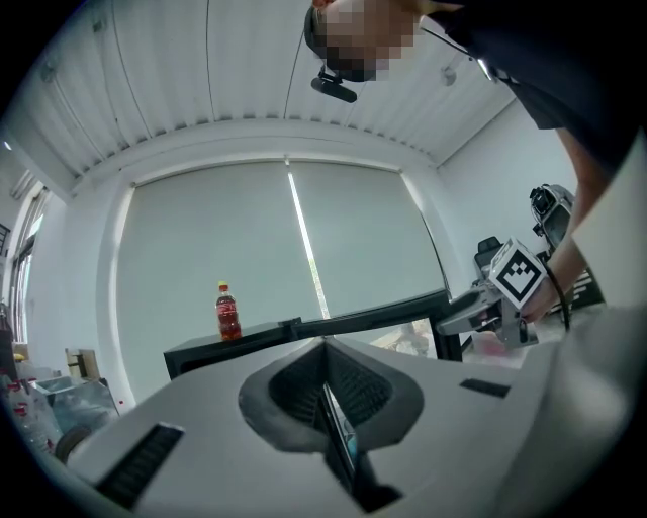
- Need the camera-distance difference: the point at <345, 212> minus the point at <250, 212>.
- 0.28 metres
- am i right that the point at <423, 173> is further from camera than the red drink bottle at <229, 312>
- Yep
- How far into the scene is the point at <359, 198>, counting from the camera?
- 1.61 metres
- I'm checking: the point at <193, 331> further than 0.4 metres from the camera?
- Yep
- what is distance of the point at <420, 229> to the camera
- 1.79 metres
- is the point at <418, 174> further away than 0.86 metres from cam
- Yep
